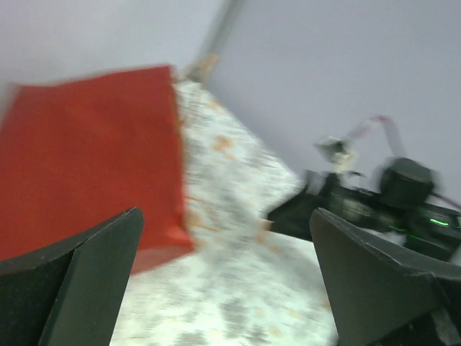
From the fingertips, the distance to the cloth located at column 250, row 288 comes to forty-four centimetres.
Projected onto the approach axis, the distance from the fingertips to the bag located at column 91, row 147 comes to fifteen centimetres.
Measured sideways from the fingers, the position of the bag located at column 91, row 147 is sixteen centimetres to the left.
